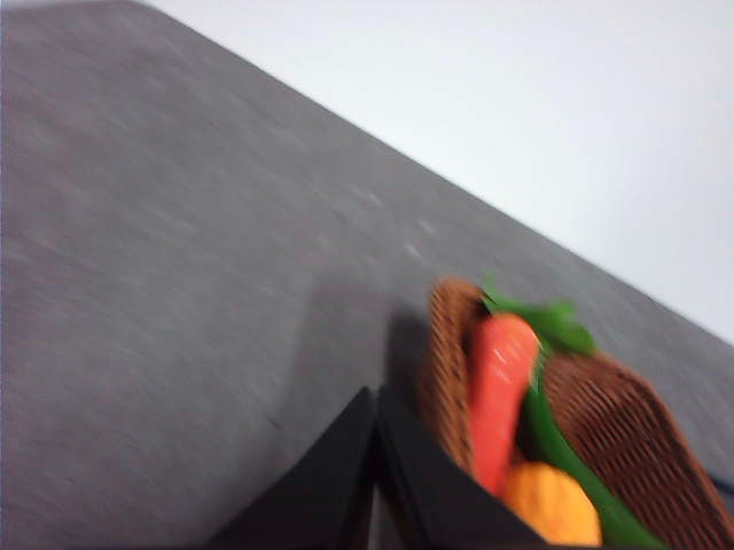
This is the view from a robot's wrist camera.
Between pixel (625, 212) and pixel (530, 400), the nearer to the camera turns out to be pixel (530, 400).
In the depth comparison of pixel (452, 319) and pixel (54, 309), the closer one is pixel (54, 309).
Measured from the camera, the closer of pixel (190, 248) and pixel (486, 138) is pixel (190, 248).
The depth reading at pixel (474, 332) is 33.3 cm.
